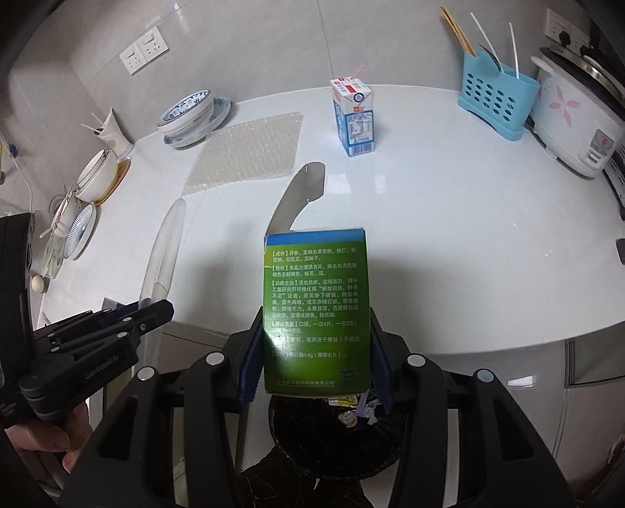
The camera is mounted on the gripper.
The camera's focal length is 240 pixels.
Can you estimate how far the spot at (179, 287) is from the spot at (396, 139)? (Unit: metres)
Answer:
0.402 m
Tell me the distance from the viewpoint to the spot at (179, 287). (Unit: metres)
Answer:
0.298 m
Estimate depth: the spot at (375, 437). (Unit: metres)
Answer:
0.430 m
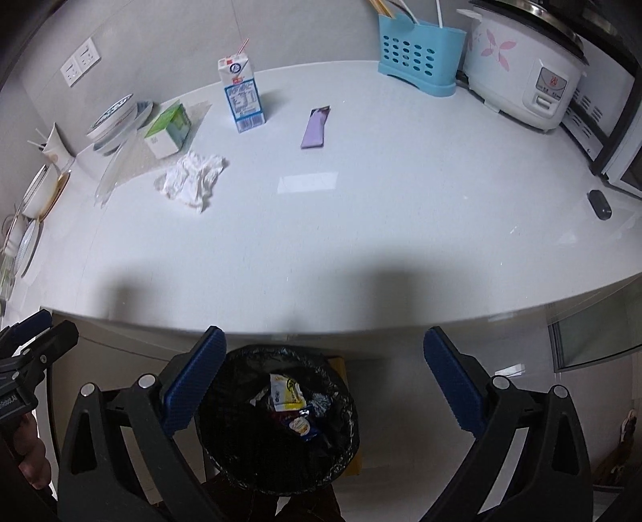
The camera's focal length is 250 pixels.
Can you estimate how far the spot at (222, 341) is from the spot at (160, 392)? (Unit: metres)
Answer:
0.042 m
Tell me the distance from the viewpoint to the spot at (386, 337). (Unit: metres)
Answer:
0.187 m
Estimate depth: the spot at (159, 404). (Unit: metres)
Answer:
0.054 m
